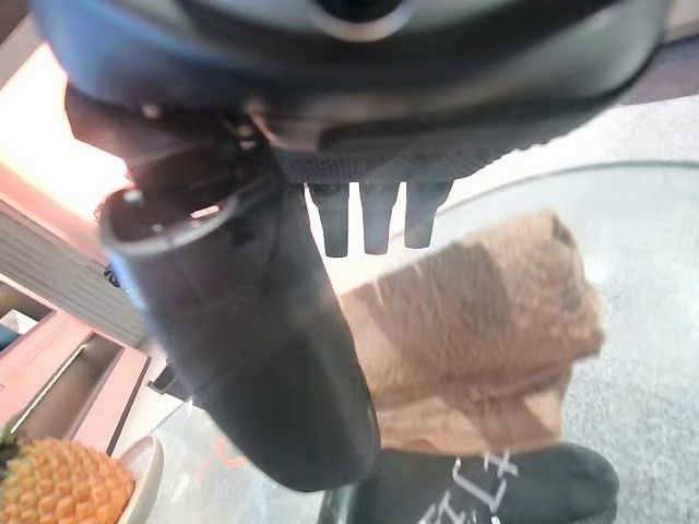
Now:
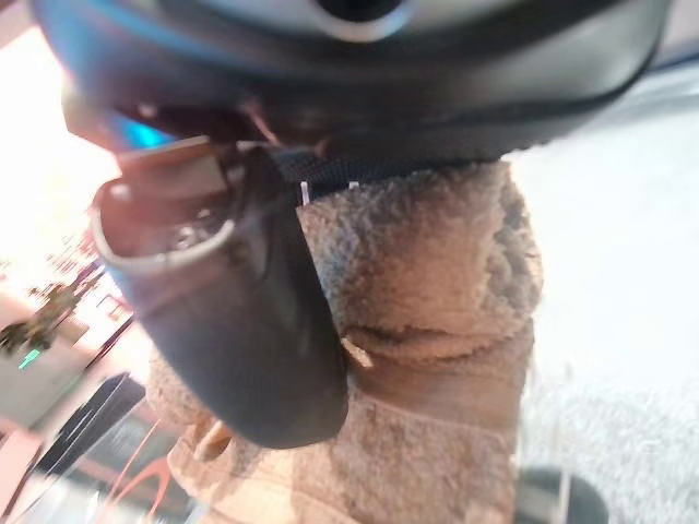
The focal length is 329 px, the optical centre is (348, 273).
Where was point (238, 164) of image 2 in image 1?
on the gripper
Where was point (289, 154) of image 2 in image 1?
on the gripper
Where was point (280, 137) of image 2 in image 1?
on the gripper
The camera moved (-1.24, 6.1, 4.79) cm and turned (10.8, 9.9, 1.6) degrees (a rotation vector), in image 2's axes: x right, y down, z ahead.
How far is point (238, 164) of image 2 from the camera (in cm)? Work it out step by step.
In image 1: it moves with the camera, so can't triangulate
Estimated depth ≈ 6.0 cm
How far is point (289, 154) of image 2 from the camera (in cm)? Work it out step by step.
In image 1: it moves with the camera, so can't triangulate
Estimated depth ≈ 6.5 cm
